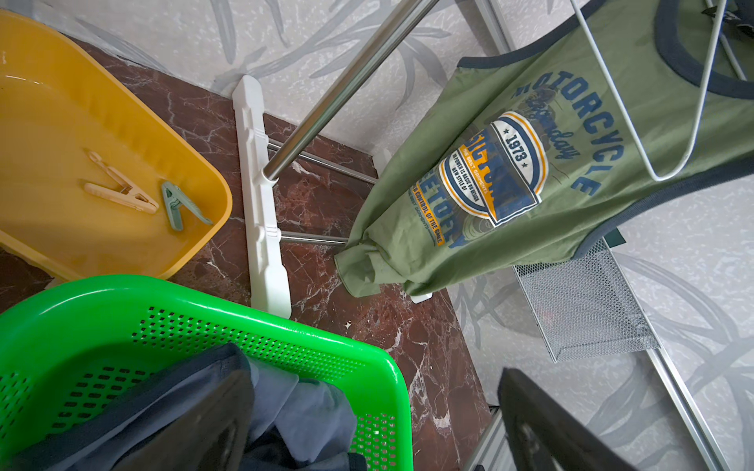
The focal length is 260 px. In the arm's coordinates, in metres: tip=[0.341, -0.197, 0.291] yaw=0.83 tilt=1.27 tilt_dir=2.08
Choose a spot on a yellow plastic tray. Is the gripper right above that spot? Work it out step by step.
Yellow plastic tray: pixel (61, 103)
Where the gripper would land: (168, 427)
Gap right in the image ≈ -0.209 m
Gap up in the image ≈ 0.256 m
Image right, in the arm's axes = (cos(yaw), sin(yaw)) = (cos(0.83), sin(0.83)) = (0.675, 0.738)
Image up, in the arm's axes = (-sin(yaw), cos(yaw)) = (-0.738, 0.675)
Move = gap right × image right + gap up × image up = -0.209 × (0.675, 0.738) + 0.256 × (-0.738, 0.675) = (-0.330, 0.019) m
Goal = tip + move = (0.341, -0.197) + (-0.330, 0.019) = (0.011, -0.178) m
Length of the move = √((-0.330)² + 0.019²) = 0.331 m
Lined up (within 0.02 m)? 0.331 ≥ 0.02, so no
